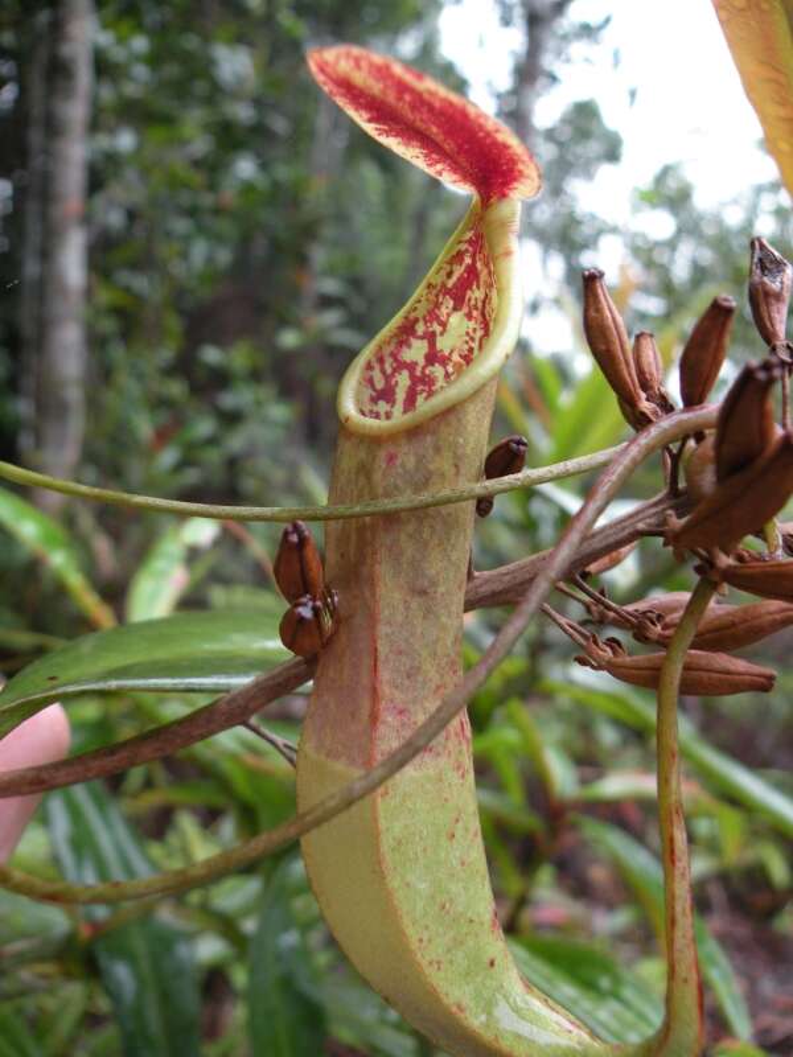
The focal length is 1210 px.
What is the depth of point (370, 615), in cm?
19.9
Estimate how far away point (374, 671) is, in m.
0.197
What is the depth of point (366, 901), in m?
0.194
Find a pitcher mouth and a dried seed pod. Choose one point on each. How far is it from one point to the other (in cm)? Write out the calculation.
Pitcher mouth: at (442, 329), depth ≈ 22.2 cm
Dried seed pod: at (691, 677), depth ≈ 19.9 cm
Difference in the image plane ≈ 7.3 cm
Depth difference = 22.2 - 19.9 = 2.3 cm
Straight-line distance = √(difference in the image plane² + depth difference²) = √(7.3² + 2.3²) = 7.7 cm
